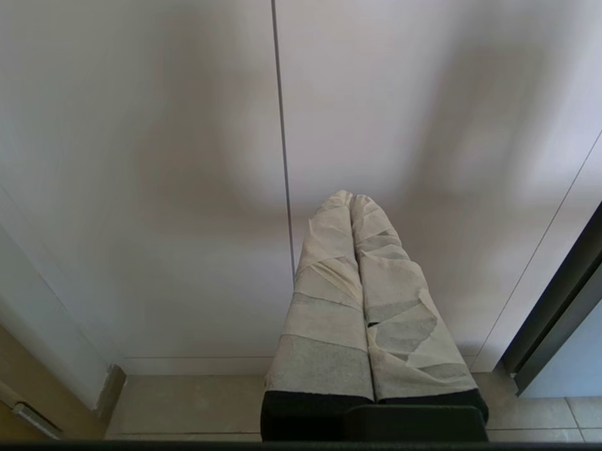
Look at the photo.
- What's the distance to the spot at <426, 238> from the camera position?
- About 730 millimetres.
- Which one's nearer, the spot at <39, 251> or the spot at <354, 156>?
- The spot at <354, 156>.
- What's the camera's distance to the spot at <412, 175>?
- About 630 millimetres.
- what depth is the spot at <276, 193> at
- About 655 millimetres.
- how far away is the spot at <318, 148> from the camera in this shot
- About 595 millimetres.
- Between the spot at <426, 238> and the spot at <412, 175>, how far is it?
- About 152 millimetres.
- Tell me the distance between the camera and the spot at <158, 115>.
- About 554 millimetres.
